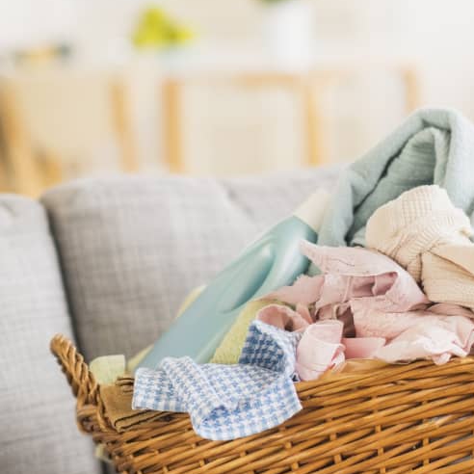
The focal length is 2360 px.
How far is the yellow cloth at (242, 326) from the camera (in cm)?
235.2
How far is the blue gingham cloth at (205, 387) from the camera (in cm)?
218.3
